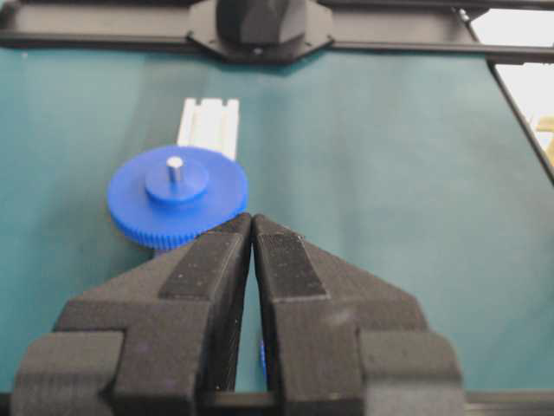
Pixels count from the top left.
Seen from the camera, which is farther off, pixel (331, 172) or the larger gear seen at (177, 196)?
pixel (331, 172)
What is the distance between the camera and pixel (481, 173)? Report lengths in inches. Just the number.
25.0
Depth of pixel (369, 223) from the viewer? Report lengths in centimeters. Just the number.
56.9
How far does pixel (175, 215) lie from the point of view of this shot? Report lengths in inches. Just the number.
18.3
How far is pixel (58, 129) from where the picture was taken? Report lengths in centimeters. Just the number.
67.5
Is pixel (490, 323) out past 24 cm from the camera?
yep
